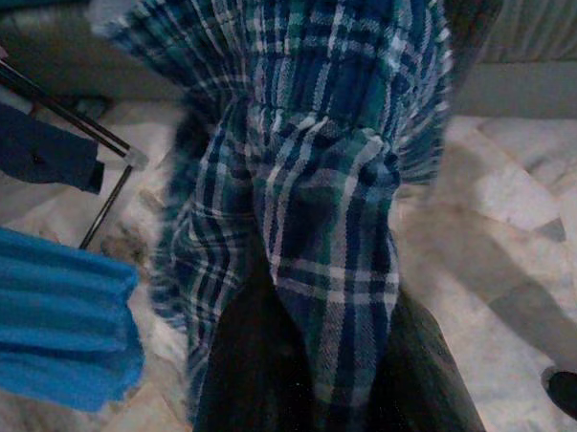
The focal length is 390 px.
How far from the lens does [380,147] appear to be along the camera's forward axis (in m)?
0.070

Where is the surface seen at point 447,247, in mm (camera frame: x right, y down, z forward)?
(321, 63, 781)

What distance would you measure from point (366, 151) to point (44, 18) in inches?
47.62

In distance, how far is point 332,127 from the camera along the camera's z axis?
7.1 cm

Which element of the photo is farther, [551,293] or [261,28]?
[551,293]

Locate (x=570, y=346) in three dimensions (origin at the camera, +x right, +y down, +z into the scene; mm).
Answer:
(473, 219, 643)

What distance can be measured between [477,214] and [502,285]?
0.156 metres

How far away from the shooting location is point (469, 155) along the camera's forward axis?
86.9cm

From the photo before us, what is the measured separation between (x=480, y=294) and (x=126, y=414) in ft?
2.527

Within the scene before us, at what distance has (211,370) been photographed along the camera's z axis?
60 mm

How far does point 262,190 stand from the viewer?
0.073 m

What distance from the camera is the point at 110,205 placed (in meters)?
1.084

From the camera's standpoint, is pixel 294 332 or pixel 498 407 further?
pixel 498 407

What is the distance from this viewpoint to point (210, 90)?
0.431ft

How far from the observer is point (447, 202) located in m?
0.827

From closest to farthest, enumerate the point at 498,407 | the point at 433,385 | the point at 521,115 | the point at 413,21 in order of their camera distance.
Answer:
1. the point at 433,385
2. the point at 413,21
3. the point at 498,407
4. the point at 521,115

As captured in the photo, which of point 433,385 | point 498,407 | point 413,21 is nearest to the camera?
point 433,385

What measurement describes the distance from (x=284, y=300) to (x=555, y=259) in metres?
0.830

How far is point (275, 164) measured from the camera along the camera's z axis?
0.072 metres

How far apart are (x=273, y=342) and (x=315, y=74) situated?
0.165 feet

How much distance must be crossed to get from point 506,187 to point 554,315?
0.276 metres

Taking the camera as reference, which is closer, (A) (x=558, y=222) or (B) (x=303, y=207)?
(B) (x=303, y=207)

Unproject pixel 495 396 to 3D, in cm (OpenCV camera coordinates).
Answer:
(34.3, 29.9, 63.6)
